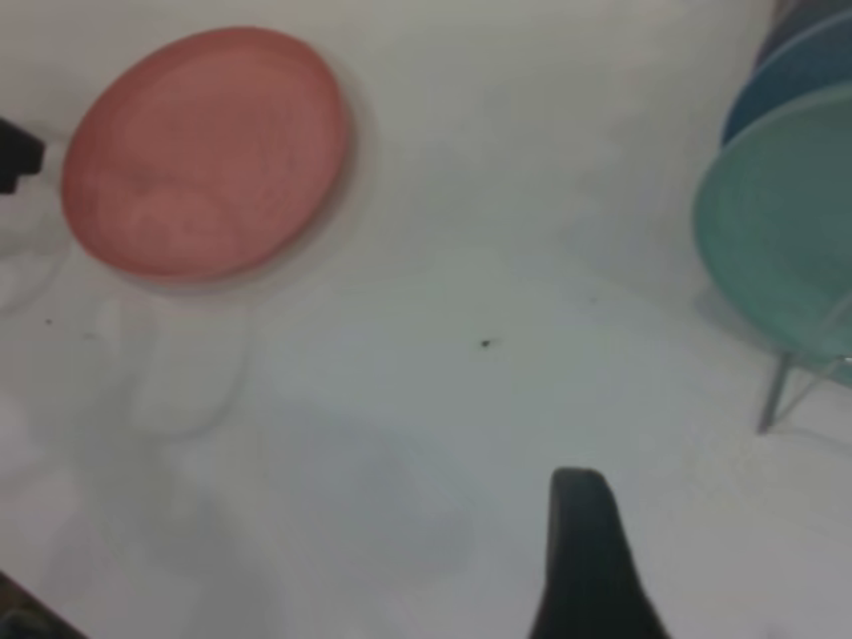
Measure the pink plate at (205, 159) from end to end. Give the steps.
True span ~ 20.5 cm
Edges: (80, 243), (332, 74)
Span in the image = sqrt((332 - 80)**2 + (243 - 74)**2) = 303 px
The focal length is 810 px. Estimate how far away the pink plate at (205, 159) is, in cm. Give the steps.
Distance = focal length * true span / span in the image = 810 * 20.5 / 303 = 54.8 cm
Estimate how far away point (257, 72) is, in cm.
59.2
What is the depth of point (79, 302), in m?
0.543
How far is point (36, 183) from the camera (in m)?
0.602
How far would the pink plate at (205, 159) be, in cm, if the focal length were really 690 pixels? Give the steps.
Distance = focal length * true span / span in the image = 690 * 20.5 / 303 = 46.7 cm
